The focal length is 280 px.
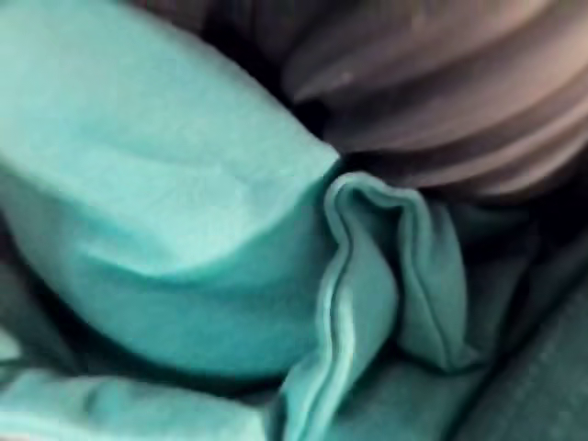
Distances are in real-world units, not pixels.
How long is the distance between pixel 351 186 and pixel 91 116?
6.1 centimetres

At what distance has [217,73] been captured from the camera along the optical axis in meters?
0.063

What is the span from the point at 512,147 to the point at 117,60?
0.324 ft

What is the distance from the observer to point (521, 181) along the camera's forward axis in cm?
7.8

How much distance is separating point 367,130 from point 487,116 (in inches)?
1.09

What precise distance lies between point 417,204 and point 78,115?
0.263ft

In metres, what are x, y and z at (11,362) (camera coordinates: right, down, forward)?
(-0.068, 0.031, 0.064)

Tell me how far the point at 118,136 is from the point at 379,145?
0.062 meters

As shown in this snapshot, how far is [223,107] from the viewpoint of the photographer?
2.53 inches

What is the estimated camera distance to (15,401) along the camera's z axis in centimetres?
5.6

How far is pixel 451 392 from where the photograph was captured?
0.241 feet

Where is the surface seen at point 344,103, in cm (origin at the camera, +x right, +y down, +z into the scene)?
(1.1, -3.1, 6.8)

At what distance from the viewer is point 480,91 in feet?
0.202

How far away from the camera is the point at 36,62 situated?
6.2cm

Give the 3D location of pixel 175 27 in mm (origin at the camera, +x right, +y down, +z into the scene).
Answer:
(-29, -47, 64)

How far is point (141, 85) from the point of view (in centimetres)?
6.2

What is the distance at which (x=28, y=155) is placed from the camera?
0.062 m

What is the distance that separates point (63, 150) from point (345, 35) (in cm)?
6.8
